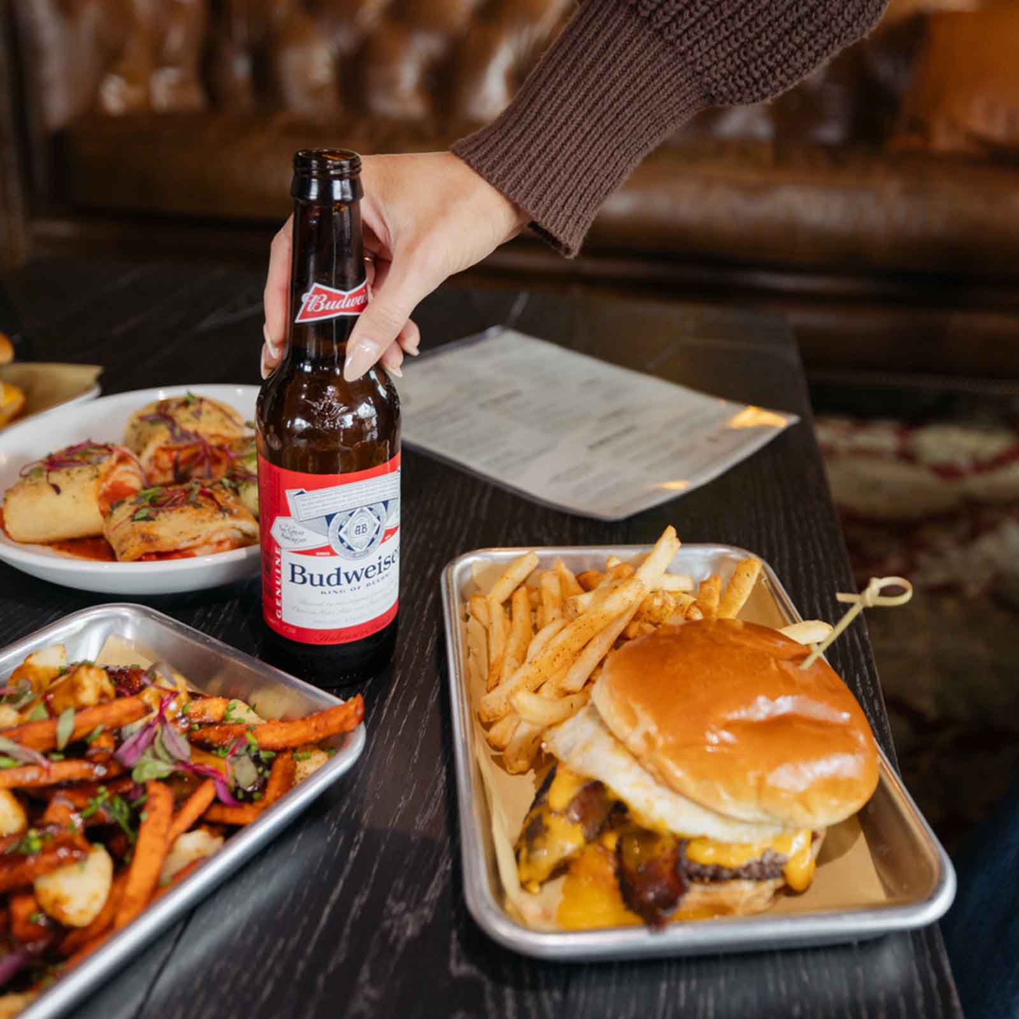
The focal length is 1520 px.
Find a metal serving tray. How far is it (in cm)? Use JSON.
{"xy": [879, 821], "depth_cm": 57.3}
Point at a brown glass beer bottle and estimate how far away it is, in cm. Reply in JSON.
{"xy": [329, 451], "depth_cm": 61.3}
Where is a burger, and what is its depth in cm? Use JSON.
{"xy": [696, 779], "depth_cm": 53.4}
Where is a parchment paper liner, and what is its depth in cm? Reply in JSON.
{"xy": [519, 793], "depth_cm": 59.2}
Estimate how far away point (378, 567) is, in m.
0.62
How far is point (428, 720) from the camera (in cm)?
64.4
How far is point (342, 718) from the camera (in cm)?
57.7
